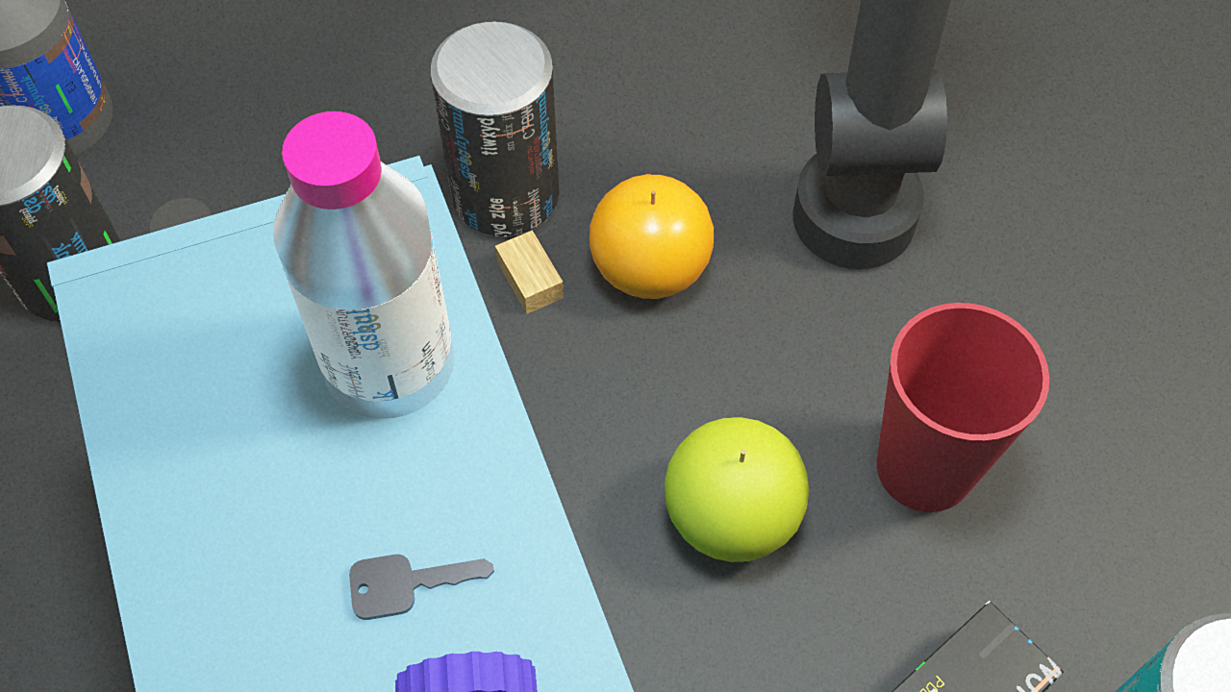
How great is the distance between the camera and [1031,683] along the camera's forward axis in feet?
2.191

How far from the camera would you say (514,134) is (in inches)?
29.80

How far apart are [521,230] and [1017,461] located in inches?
12.39

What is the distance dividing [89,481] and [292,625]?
30.1cm

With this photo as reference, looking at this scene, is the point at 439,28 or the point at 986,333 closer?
the point at 986,333

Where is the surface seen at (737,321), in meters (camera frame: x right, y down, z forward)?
(0.071, -0.014, 0.814)

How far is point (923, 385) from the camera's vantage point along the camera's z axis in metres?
0.742

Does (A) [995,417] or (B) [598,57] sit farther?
(B) [598,57]

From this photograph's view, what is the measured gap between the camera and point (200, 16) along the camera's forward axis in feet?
3.057

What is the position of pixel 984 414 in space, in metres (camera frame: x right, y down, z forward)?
(0.195, 0.036, 0.737)

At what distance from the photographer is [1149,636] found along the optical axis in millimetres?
719

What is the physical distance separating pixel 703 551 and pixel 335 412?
0.764 feet

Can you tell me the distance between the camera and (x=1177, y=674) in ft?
1.959

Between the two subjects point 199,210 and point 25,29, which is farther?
point 25,29

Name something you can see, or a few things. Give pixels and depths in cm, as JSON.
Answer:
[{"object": "can", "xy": [497, 127], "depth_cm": 74.9}, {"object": "cup", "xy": [959, 392], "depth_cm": 74.3}]

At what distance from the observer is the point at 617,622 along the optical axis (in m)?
0.722

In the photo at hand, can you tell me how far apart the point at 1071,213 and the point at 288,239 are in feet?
1.794

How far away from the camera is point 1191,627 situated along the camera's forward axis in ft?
2.002
